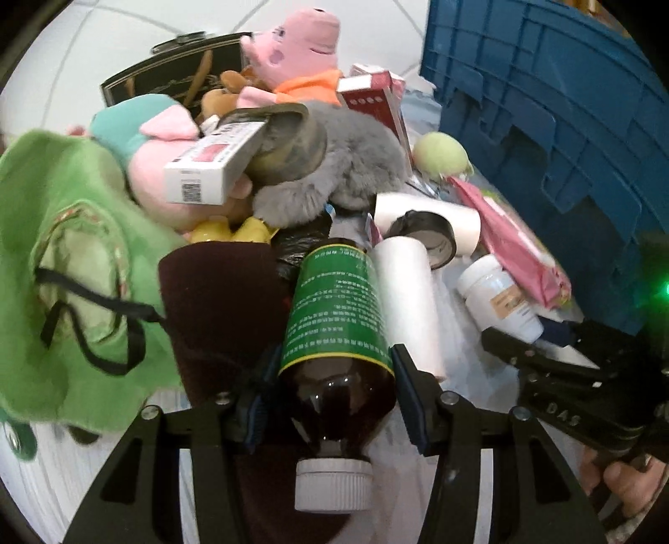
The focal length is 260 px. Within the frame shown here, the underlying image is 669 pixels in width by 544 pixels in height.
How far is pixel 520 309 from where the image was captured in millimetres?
152

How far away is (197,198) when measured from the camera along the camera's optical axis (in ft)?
0.340

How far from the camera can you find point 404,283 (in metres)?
0.155

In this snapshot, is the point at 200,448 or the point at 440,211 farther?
the point at 440,211

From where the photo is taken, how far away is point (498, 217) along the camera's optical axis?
0.640 feet

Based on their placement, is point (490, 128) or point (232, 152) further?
point (490, 128)

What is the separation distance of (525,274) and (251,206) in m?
0.231

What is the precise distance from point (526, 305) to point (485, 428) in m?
0.134

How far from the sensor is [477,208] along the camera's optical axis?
0.677 ft

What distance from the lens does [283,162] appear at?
160mm

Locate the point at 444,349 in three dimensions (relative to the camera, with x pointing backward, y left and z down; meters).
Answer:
(-0.183, -0.086, 0.052)

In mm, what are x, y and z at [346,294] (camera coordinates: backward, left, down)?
(-114, -6, 5)

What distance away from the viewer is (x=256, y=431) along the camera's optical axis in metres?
0.069

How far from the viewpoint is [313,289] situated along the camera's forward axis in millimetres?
120

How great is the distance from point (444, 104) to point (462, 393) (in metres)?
0.382

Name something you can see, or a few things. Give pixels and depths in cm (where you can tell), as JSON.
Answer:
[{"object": "dark cloth", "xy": [218, 301]}, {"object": "brown bottle", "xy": [336, 334], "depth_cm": 9.7}, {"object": "white roll", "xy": [407, 293], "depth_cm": 15.2}]

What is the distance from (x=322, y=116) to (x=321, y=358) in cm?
17.2

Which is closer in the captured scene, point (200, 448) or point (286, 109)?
point (200, 448)
